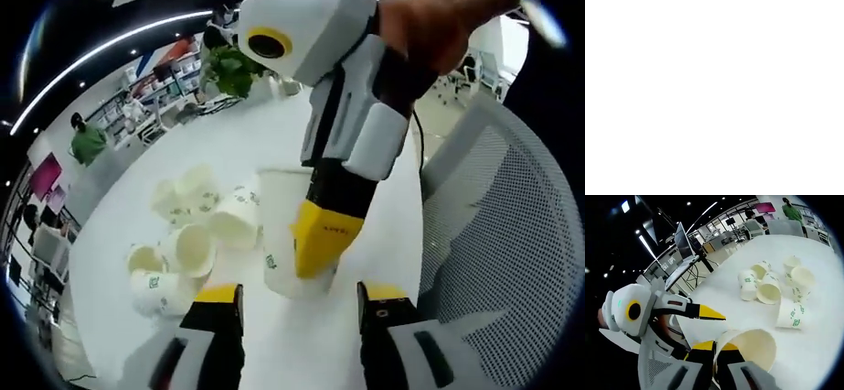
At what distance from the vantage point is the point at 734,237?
394.0cm

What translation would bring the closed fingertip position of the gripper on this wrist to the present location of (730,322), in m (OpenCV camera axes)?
(0.037, 0.014, 0.118)

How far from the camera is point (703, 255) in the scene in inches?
22.12

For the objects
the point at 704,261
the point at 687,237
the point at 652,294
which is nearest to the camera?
the point at 652,294

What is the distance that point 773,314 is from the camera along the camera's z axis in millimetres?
186

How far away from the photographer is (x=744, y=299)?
0.273 metres

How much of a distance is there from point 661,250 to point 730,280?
5405mm

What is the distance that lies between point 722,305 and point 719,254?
151.74 inches

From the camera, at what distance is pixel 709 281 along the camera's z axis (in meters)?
0.499

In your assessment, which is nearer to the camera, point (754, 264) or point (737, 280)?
point (754, 264)

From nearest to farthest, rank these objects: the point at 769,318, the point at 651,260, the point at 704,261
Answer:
the point at 769,318 → the point at 704,261 → the point at 651,260

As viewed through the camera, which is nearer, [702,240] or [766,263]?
[766,263]

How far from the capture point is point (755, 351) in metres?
0.094

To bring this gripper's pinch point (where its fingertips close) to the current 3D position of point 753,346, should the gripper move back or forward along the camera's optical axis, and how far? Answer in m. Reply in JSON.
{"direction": "back", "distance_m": 0.030}

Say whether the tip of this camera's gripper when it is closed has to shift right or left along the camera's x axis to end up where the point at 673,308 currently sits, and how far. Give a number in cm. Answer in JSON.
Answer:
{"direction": "left", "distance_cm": 7.8}

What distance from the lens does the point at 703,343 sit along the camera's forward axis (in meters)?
0.091

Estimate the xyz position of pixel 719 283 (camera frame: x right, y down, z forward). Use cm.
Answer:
(2.2, -8.2, 42.6)

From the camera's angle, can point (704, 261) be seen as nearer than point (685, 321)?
No

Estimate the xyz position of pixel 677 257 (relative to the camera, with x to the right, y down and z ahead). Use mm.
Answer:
(-2314, -2583, 4446)

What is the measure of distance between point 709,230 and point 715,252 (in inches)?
73.97

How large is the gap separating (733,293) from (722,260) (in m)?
2.790

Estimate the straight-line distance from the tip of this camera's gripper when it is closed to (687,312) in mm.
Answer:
64

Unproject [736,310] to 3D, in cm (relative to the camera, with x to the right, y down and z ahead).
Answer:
(6.8, 3.5, 26.5)

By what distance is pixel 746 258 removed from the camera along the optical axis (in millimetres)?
457

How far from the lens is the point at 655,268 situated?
4.027 m

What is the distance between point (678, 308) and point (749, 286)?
0.634 feet

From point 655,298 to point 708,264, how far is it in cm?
56.5
